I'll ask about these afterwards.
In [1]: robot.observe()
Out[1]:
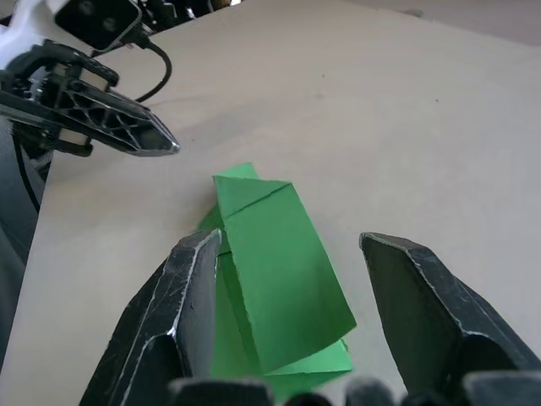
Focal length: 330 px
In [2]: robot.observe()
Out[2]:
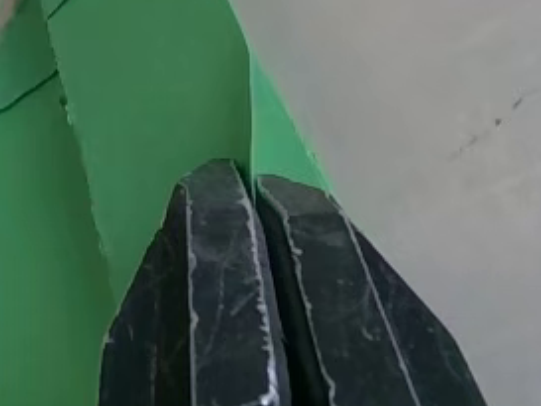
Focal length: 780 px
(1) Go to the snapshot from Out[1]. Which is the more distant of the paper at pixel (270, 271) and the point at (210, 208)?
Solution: the point at (210, 208)
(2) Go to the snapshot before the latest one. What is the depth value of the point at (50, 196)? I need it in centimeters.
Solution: around 26.0 cm
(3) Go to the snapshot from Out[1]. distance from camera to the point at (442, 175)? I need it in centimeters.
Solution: around 17.6 cm
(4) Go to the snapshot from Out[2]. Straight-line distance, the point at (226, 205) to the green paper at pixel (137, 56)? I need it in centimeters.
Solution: around 6.0 cm
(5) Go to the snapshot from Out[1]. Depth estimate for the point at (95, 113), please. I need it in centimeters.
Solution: around 18.0 cm
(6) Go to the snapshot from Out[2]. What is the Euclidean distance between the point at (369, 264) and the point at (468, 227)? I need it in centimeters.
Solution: around 3.6 cm
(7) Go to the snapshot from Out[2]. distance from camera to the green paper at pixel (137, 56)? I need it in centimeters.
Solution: around 13.2 cm
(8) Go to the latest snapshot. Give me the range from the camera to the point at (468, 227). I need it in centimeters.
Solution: around 10.7 cm
